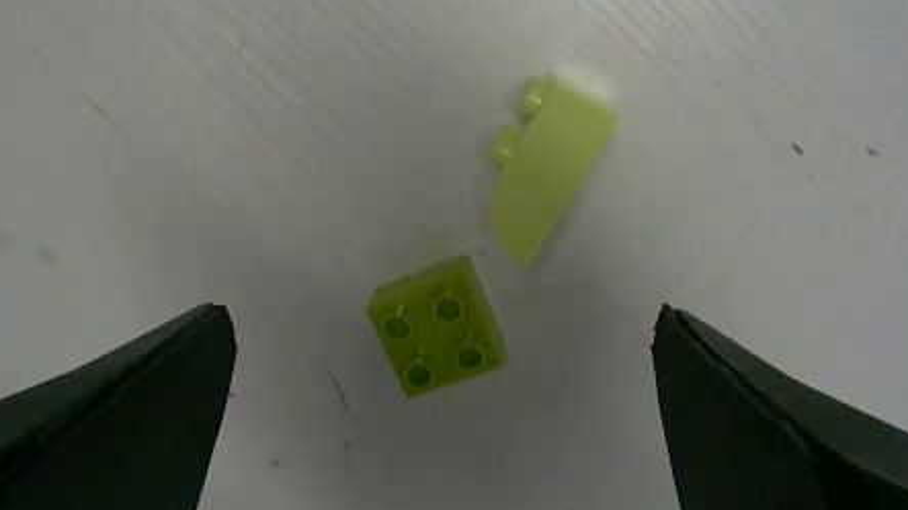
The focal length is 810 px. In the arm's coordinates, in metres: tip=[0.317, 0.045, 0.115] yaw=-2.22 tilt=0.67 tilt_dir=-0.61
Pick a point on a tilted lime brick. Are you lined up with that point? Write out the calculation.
Tilted lime brick: at (552, 162)
Going straight down, the gripper lands at: (464, 219)
Gap right in the picture ≈ 0.024 m
Gap up in the picture ≈ 0.022 m
Picture right, in the arm's axes = (cos(yaw), sin(yaw)) = (cos(-2.22), sin(-2.22)) = (-0.605, -0.797)
Picture up, in the arm's axes = (-sin(yaw), cos(yaw)) = (0.797, -0.605)
Move = gap right × picture right + gap up × picture up = 0.024 × (-0.605, -0.797) + 0.022 × (0.797, -0.605) = (0.003, -0.032) m
New position = tip + move = (0.317, 0.045) + (0.003, -0.032) = (0.320, 0.013) m
Distance to move = √(0.003² + (-0.032)²) = 0.032 m
Lined up (within 0.02 m)? 0.032 ≥ 0.02, so no
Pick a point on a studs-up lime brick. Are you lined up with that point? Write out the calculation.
Studs-up lime brick: at (437, 326)
Going straight down, the gripper lands at: (464, 219)
Gap right in the picture ≈ -0.006 m
Gap up in the picture ≈ -0.028 m
Picture right, in the arm's axes = (cos(yaw), sin(yaw)) = (cos(-2.22), sin(-2.22)) = (-0.605, -0.797)
Picture up, in the arm's axes = (-sin(yaw), cos(yaw)) = (0.797, -0.605)
Move = gap right × picture right + gap up × picture up = -0.006 × (-0.605, -0.797) + (-0.028) × (0.797, -0.605) = (-0.019, 0.022) m
New position = tip + move = (0.317, 0.045) + (-0.019, 0.022) = (0.298, 0.067) m
Distance to move = √((-0.019)² + 0.022²) = 0.029 m
Lined up (within 0.02 m)? 0.029 ≥ 0.02, so no
